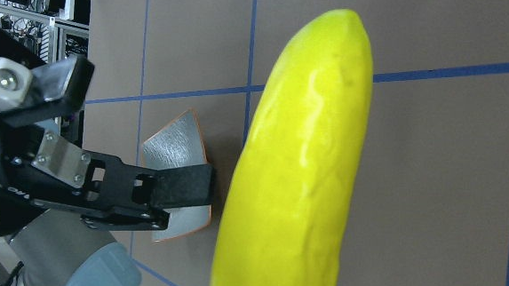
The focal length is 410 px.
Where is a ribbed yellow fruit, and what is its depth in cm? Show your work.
Location: (274, 273)
Edge pixels: (232, 180), (349, 201)
Span in the image = sqrt((349 - 232)^2 + (201 - 180)^2) = 119 px
Actual span ≈ 3.8 cm
Depth = focal length * actual span / span in the image = 410 * 3.8 / 119 = 13.1 cm
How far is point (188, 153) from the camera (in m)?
0.736
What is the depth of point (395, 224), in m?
0.478
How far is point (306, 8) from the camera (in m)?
0.601
